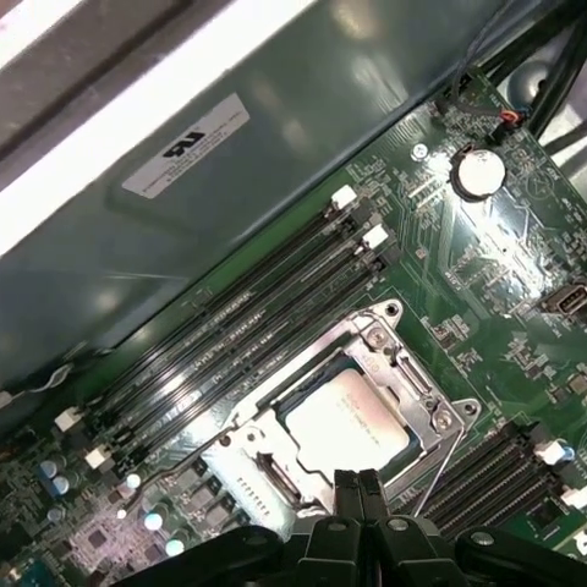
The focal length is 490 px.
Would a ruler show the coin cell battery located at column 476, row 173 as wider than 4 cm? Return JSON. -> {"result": false}
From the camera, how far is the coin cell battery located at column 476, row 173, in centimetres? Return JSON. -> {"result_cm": 20.5}
